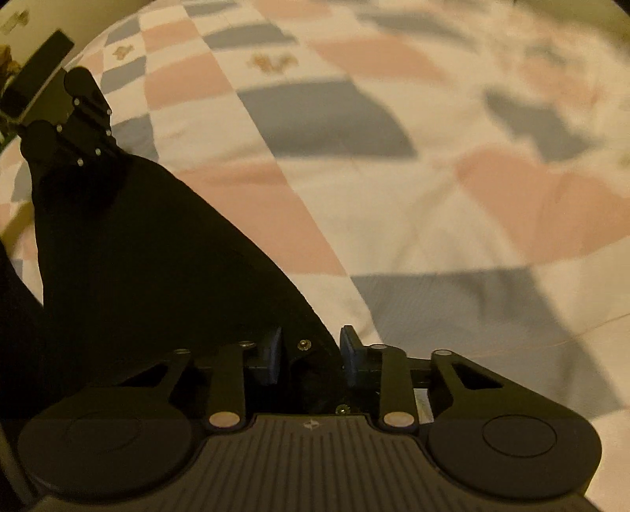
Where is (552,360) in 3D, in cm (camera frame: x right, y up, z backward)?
(16.1, -6.3, -14.0)

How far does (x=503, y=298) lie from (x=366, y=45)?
1.189ft

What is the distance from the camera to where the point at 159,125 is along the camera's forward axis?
0.308 m

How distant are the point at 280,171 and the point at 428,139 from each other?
14.1 centimetres

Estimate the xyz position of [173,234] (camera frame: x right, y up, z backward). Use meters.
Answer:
(-0.111, 0.025, -0.216)

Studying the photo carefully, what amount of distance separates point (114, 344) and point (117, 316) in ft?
0.067

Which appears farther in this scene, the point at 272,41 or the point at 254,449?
the point at 272,41

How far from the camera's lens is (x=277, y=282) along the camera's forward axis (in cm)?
17.5

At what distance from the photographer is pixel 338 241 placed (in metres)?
0.214

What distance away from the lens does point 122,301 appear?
181mm

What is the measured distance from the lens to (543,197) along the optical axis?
0.192 meters

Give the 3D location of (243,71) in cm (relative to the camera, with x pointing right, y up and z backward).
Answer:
(-9.1, 25.9, -32.2)

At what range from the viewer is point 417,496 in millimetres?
35

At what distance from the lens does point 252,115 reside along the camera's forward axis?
28.3 cm

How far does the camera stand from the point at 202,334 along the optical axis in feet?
0.539

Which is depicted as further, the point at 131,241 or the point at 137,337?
the point at 131,241

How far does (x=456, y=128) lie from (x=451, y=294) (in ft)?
0.563

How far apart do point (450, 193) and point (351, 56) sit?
0.237m

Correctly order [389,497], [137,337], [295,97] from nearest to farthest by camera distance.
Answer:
[389,497] < [137,337] < [295,97]

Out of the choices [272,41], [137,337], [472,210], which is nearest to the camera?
[137,337]

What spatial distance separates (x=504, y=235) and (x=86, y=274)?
1.145 feet

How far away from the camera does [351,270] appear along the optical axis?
0.204 meters

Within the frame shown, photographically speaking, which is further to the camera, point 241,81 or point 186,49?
point 186,49
